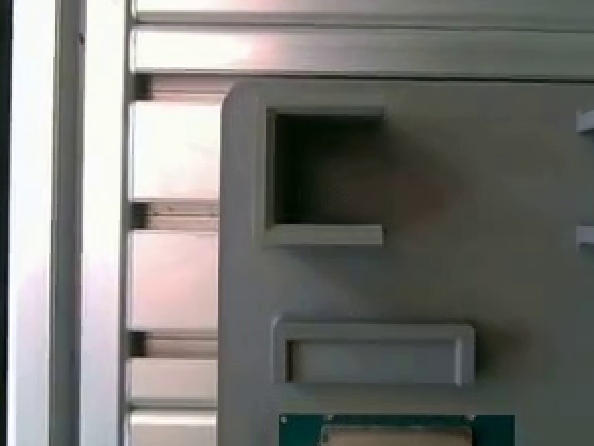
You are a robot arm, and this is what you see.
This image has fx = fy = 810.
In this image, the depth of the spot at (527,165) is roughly 23.9 cm.
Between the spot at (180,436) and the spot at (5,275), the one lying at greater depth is the spot at (5,275).
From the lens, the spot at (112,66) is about 25.2 cm away.
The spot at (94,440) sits 25.5 cm from the camera.
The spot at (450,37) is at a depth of 24.5 cm.
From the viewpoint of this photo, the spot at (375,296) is 24.2 cm away.
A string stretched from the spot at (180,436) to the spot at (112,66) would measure 11.6 cm.
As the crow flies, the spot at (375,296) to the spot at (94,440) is 9.8 cm.
